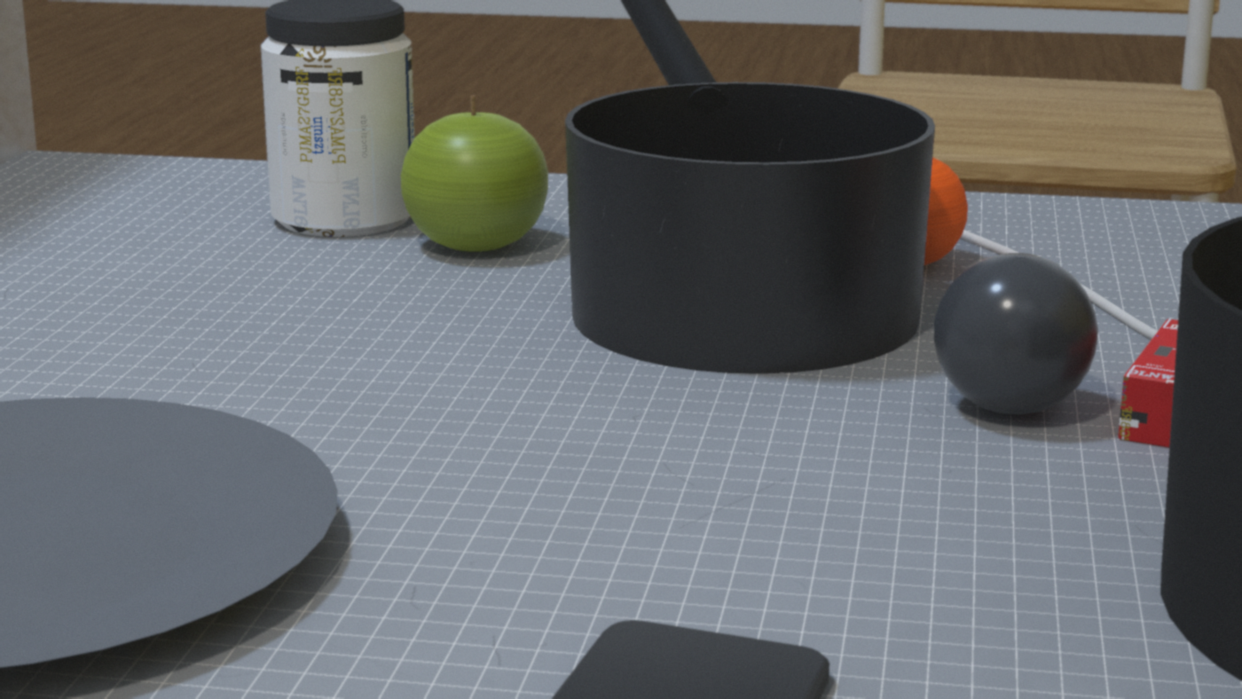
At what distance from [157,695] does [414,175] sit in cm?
46.7

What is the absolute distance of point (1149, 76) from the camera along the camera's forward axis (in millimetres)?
4732

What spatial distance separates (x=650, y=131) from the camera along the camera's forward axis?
1009mm

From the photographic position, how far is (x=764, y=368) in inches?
35.04

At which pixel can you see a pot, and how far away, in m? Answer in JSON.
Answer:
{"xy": [744, 226], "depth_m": 0.867}

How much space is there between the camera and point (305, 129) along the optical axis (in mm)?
1072

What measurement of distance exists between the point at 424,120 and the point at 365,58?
3258 millimetres

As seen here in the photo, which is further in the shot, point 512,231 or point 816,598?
point 512,231

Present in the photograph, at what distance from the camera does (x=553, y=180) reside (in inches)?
47.69

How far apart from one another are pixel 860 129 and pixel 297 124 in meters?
0.30

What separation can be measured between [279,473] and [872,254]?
28.9 cm

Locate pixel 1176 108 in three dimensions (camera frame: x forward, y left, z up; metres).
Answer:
(2.279, -0.624, 0.270)

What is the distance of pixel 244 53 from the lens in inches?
196.25

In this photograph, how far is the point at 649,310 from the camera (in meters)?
0.90

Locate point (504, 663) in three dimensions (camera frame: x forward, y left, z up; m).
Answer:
(0.638, 0.037, -0.099)

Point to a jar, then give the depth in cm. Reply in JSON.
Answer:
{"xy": [337, 114], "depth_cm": 106.8}

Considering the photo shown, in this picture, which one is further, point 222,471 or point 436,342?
point 436,342

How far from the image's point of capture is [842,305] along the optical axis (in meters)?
0.89

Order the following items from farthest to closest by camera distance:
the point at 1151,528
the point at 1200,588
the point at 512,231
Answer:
the point at 512,231, the point at 1151,528, the point at 1200,588
